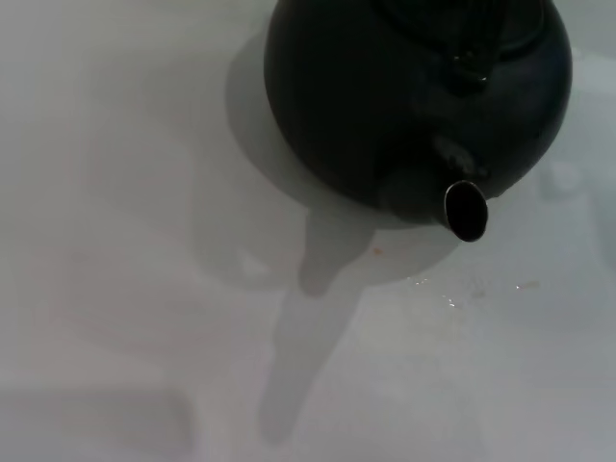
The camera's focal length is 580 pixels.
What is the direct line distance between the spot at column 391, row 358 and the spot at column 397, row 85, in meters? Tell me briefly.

The spot at column 391, row 358 and the spot at column 397, row 85 are 0.108 m apart.

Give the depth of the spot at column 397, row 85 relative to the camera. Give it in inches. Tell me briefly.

Looking through the camera, the spot at column 397, row 85 is about 8.3 in away.

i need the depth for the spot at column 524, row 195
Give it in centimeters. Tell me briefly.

The spot at column 524, row 195 is at a depth of 29.6 cm.

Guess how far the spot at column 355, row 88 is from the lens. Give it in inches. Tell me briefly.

The spot at column 355, row 88 sits 8.6 in from the camera.

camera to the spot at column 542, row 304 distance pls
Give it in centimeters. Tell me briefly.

Measured from the camera, the spot at column 542, row 304 is 26.6 cm away.

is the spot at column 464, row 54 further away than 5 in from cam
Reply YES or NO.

YES

